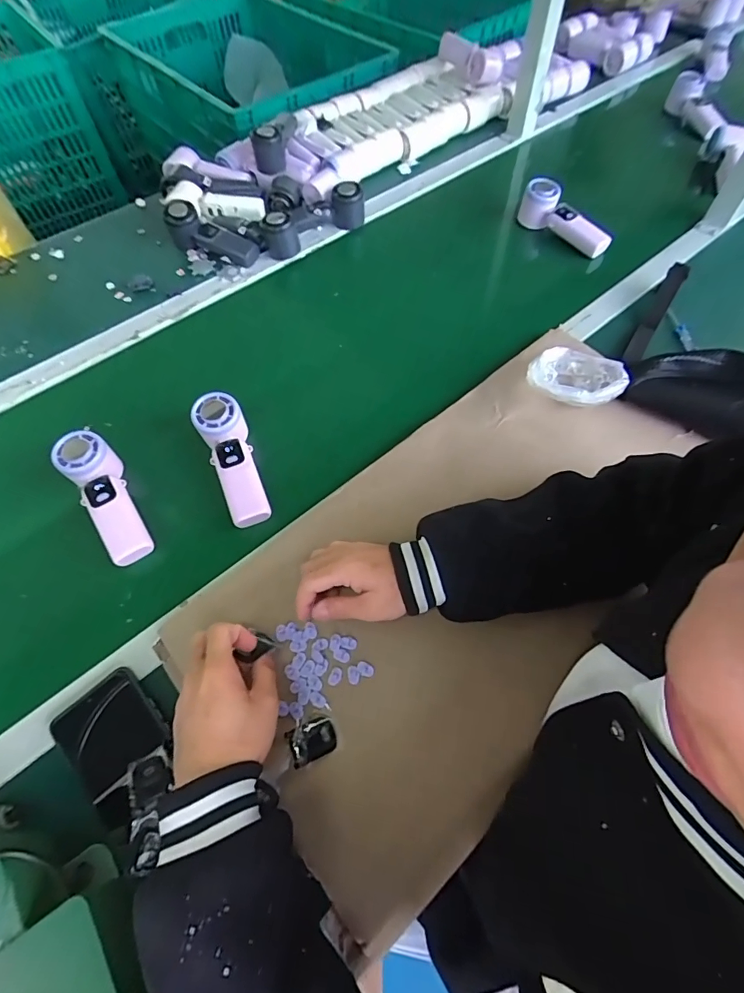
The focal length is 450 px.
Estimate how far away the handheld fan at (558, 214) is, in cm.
79.1
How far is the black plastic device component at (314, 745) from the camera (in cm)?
39.7
